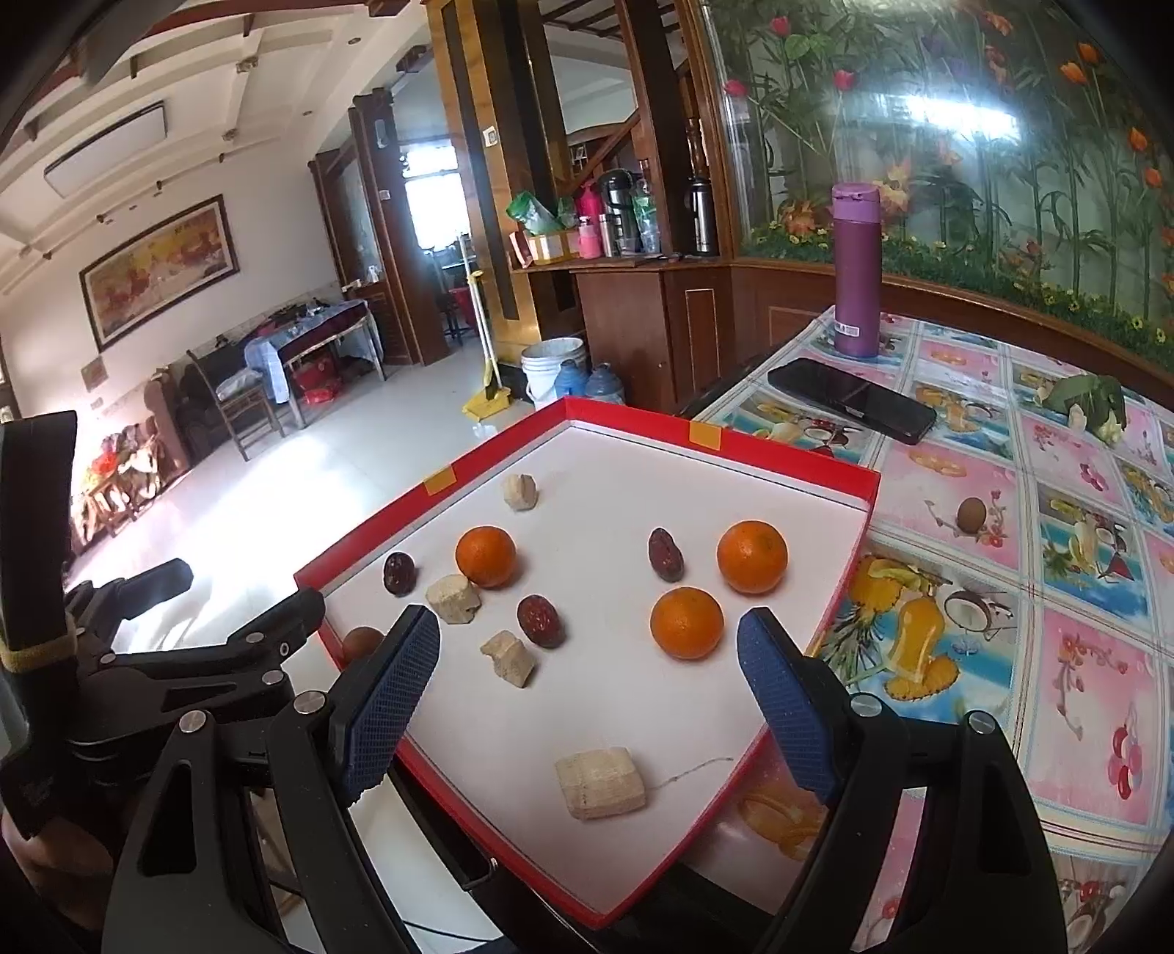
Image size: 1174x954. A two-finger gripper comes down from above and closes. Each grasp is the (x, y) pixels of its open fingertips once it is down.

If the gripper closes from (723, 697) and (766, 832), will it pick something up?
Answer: No

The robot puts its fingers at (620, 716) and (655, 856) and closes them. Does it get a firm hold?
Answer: Yes

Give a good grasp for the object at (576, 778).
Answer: [[537, 803], [671, 771]]

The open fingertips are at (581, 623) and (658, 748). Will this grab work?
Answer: No

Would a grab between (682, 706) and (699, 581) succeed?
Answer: Yes

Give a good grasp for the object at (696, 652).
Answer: [[628, 638], [747, 636]]

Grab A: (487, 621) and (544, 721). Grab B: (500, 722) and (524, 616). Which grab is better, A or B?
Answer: A

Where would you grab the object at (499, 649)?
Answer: [[466, 642], [568, 690]]

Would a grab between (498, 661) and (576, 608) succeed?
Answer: No

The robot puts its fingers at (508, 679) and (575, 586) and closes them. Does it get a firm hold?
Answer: No

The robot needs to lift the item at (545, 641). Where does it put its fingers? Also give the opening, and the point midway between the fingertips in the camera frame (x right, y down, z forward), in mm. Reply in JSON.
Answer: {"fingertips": [[494, 624], [594, 634]], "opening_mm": 51, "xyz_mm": [-20, 66, 207]}

